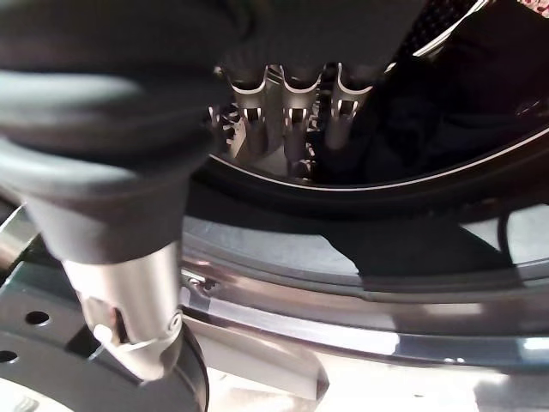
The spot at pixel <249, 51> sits 6.4 cm from the camera.
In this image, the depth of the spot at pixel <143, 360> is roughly 8.4 cm.
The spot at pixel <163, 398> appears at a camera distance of 17.9 cm.
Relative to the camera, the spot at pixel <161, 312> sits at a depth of 7.9 cm.
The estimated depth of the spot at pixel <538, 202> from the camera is 15.5 cm.
